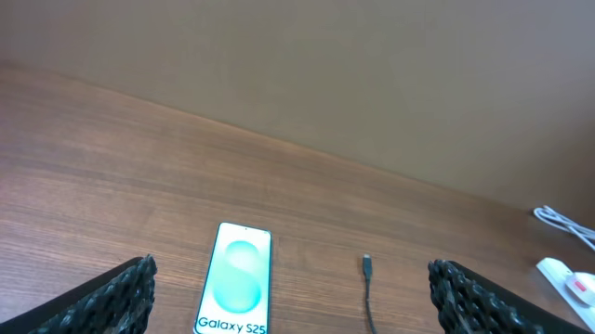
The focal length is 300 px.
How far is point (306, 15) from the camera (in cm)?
52.2
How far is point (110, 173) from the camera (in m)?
0.40
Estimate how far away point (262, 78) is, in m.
0.58
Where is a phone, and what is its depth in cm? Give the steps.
Position in the image: (234, 307)
Opposite edges: (206, 277), (269, 282)
Size in pixels = sqrt((269 - 206)^2 + (282 - 277)^2) = 63 px
Real size ≈ 6.8 cm
Distance = focal length * real size / size in pixels = 300 * 6.8 / 63 = 32.4 cm
